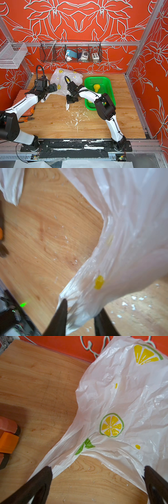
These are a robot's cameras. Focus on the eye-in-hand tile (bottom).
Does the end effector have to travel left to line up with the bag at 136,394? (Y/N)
N.
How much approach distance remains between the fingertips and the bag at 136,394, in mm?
131 mm.
